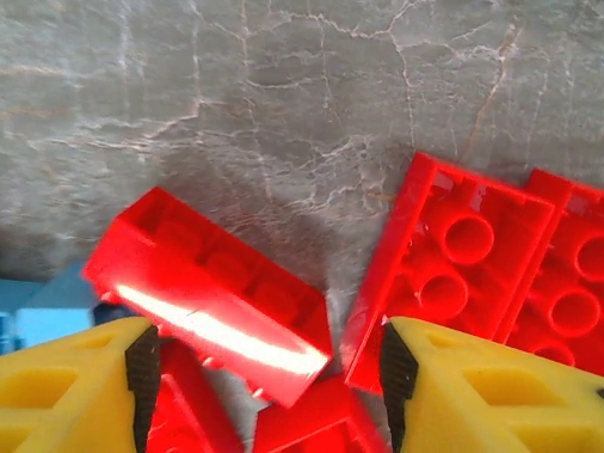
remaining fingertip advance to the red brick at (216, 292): 2 cm
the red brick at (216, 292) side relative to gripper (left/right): left
